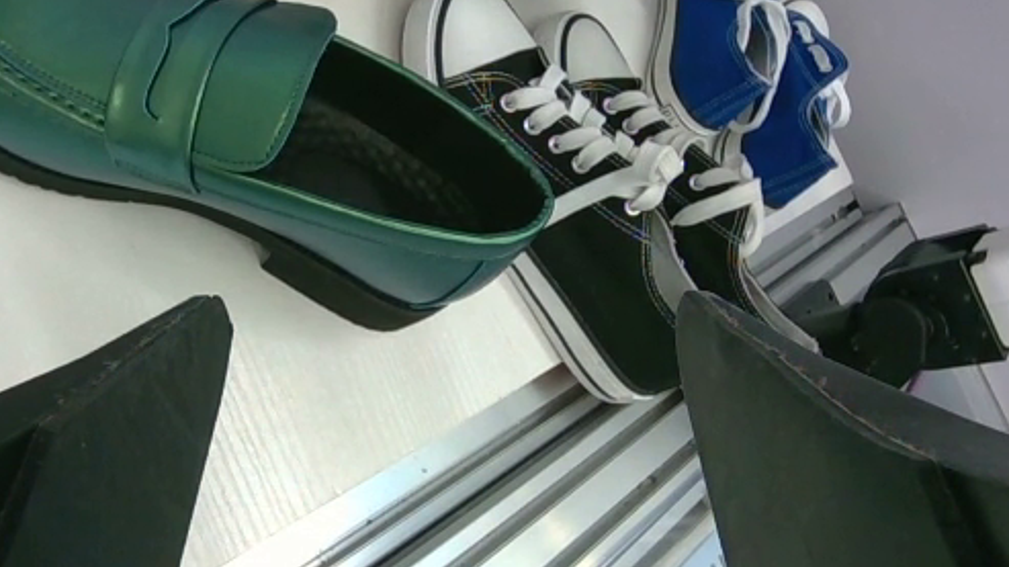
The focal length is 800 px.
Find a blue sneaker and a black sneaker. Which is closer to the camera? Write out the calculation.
Blue sneaker: pixel (723, 37), depth ≈ 54.8 cm
Black sneaker: pixel (604, 281), depth ≈ 41.0 cm
Comparison: 41.0 < 54.8
Answer: black sneaker
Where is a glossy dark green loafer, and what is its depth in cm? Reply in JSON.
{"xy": [91, 72], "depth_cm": 26.5}
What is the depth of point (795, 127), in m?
0.562
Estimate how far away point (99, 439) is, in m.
0.097
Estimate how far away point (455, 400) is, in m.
0.390
